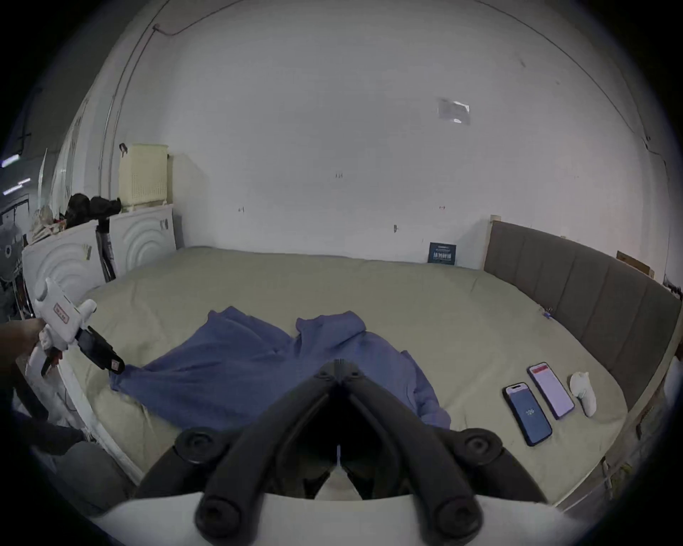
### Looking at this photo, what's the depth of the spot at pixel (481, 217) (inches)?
40.3 inches

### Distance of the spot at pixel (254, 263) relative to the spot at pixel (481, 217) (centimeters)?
133.0 centimeters

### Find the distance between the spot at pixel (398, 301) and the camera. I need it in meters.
0.633 meters

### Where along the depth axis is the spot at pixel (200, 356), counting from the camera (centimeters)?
32.3 centimeters

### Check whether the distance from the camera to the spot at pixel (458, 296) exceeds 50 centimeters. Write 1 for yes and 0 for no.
1

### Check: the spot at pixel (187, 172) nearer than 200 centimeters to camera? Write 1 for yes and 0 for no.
1

